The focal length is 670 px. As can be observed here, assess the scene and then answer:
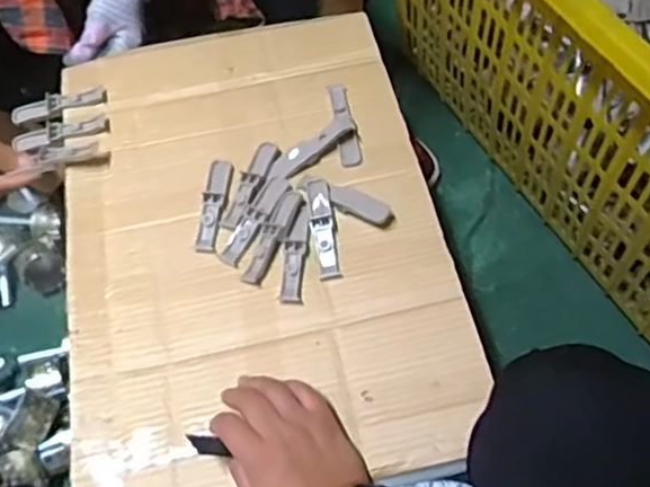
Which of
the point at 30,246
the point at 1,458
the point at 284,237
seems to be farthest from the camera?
the point at 30,246

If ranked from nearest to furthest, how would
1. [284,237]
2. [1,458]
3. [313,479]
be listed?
[313,479]
[284,237]
[1,458]

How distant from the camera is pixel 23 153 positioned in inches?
26.38

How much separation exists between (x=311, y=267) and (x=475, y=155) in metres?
0.506

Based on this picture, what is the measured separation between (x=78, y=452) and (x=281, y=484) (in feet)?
0.580

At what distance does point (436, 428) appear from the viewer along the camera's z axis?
0.539 m

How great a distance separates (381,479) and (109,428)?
0.223m

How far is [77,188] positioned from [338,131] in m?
0.259

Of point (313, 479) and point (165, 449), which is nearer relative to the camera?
point (313, 479)

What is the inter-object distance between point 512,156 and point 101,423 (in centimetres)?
65.7

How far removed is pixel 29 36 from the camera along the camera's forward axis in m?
0.846

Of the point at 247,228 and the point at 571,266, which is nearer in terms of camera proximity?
the point at 247,228

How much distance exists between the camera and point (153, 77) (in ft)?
2.441

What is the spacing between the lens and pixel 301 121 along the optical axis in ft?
2.283

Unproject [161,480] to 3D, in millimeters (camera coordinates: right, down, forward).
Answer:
(-128, 186, 528)

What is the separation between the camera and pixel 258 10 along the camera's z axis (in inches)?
33.76

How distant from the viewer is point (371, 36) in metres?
0.747

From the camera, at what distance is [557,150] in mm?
823

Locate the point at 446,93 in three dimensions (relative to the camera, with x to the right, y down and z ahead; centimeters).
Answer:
(18.9, -23.3, 103.6)

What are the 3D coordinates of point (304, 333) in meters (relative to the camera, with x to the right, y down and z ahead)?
(-0.017, 0.078, 0.583)

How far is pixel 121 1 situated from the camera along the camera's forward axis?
30.21 inches

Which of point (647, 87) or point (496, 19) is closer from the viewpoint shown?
point (647, 87)

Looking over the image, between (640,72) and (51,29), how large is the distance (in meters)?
0.688
